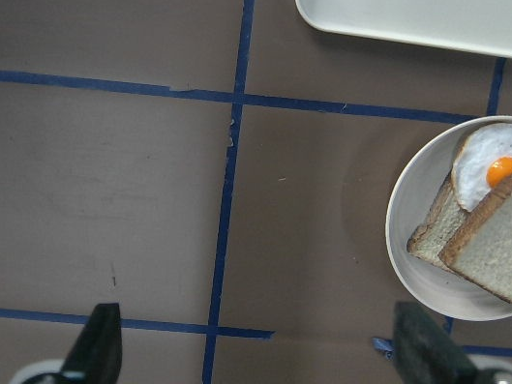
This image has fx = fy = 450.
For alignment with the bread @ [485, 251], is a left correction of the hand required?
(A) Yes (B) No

B

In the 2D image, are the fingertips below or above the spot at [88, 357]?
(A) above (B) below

A

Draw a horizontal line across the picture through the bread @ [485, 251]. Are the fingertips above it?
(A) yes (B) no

B

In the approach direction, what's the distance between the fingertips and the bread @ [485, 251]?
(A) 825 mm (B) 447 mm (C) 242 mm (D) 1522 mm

C

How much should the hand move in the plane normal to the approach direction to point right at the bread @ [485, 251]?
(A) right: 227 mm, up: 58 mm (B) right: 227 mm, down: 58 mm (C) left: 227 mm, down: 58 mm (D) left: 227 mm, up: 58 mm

B

